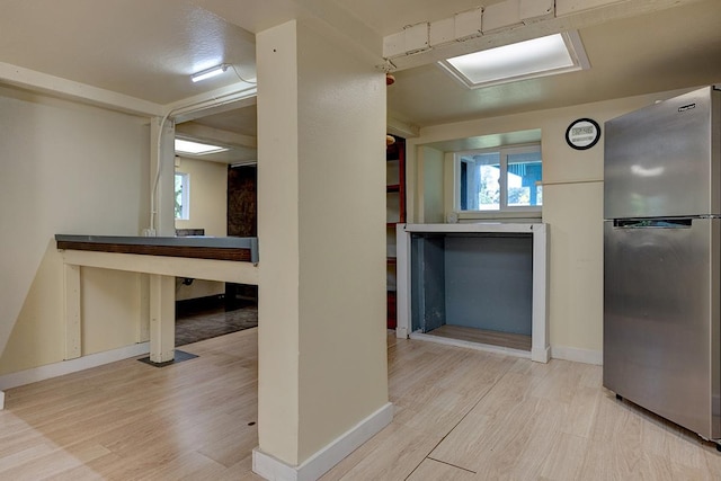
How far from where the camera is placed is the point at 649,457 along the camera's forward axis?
6.20 feet

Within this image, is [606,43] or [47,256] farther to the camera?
[47,256]

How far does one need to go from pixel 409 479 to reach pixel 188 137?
329 cm

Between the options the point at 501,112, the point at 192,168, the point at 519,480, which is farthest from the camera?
the point at 192,168

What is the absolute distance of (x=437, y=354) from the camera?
3500mm

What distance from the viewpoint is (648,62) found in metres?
2.40

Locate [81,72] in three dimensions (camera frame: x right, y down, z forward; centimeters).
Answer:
(-173, -104, 251)

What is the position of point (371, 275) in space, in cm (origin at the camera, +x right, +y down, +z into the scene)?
(6, 18, 212)

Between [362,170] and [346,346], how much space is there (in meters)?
0.87

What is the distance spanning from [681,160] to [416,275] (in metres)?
2.40

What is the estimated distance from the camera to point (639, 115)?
2.30m

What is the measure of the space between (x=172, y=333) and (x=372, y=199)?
2247 mm

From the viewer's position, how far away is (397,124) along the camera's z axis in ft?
12.0

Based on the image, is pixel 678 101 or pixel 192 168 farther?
pixel 192 168

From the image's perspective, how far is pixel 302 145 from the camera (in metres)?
1.65

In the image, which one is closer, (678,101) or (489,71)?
(678,101)

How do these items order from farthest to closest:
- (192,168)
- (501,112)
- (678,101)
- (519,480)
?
(192,168)
(501,112)
(678,101)
(519,480)

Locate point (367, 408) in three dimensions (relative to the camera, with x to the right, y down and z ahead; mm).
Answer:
(38, 868, 2094)

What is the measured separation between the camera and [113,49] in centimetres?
216

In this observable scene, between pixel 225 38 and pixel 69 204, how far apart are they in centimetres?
193

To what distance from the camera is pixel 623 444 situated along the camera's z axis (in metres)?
2.01

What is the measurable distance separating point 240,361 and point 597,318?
290 cm

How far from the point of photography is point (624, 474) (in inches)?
69.2
